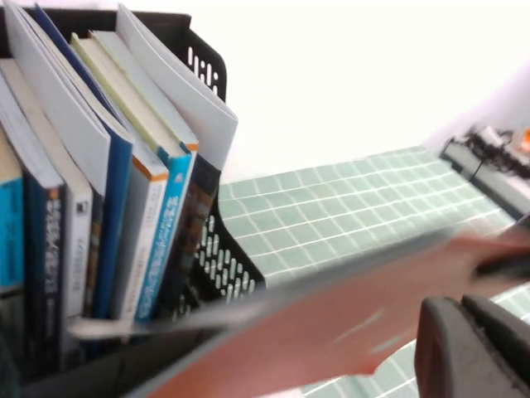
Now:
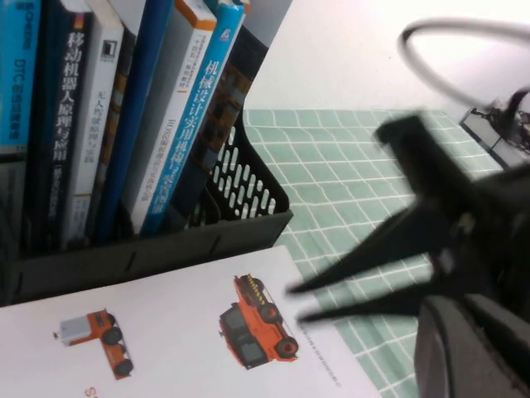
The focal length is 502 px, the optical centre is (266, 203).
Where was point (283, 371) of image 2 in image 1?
out of view
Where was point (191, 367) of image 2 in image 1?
out of view
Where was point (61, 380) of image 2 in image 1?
out of view
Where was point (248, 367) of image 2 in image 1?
out of view
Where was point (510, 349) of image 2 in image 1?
on the gripper
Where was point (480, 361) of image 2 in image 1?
on the gripper
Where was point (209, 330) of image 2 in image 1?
out of view
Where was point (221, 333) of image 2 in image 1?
out of view
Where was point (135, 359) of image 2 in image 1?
out of view
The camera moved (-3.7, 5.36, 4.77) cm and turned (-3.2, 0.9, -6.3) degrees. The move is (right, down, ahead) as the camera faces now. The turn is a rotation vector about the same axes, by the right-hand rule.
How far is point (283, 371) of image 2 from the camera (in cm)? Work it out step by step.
Same point in image 1: out of view, so can't triangulate
Depth by eye ≈ 43.7 cm
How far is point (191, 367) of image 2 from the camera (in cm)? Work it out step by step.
Same point in image 1: out of view, so can't triangulate
Depth by eye ≈ 39.7 cm
